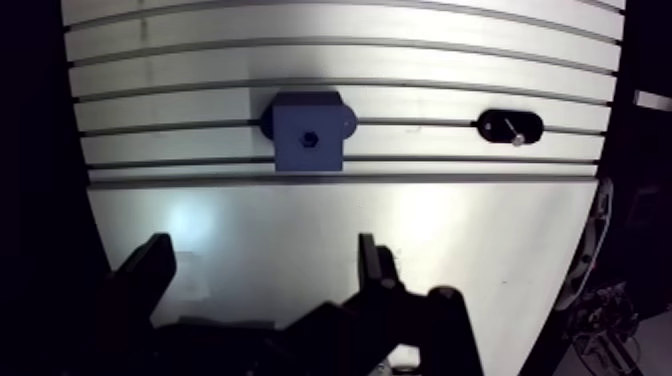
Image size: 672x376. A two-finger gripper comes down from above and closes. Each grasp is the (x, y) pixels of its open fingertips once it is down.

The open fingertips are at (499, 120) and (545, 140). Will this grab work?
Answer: Yes

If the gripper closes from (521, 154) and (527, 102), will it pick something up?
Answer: Yes

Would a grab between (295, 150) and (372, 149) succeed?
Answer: No

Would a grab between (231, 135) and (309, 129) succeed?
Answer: No

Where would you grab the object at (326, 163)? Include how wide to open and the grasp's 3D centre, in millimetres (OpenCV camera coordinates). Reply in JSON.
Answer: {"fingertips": [[269, 131], [348, 129]], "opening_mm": 90, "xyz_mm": [-27, -77, 430]}

